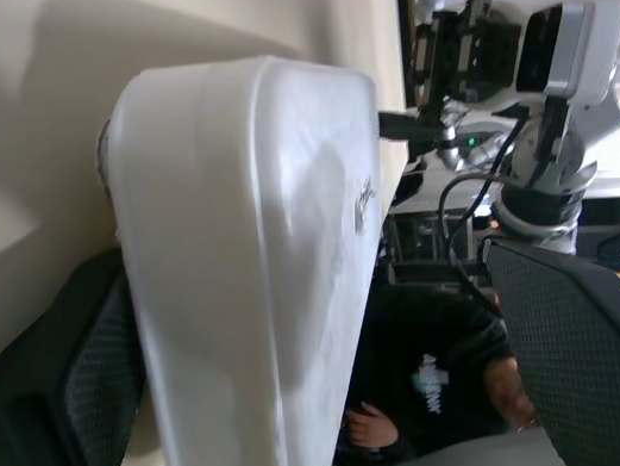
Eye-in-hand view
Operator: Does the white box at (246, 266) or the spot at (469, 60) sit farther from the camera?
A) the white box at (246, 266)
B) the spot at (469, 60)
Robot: B
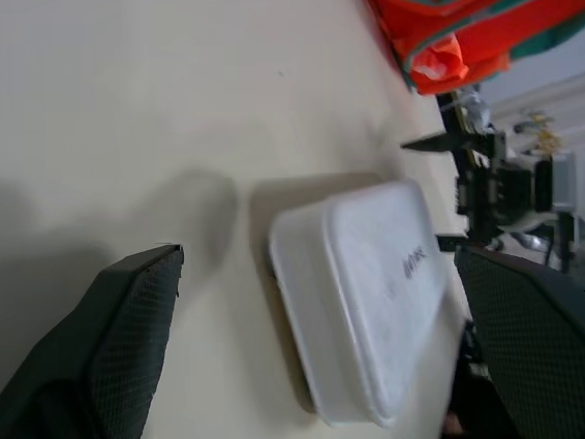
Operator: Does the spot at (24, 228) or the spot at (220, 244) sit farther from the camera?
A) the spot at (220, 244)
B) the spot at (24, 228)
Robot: A
